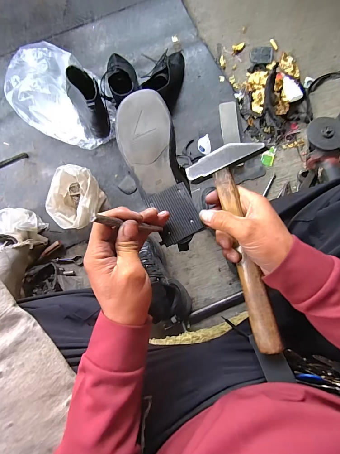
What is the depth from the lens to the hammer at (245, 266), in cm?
32.3
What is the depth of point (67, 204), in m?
0.613
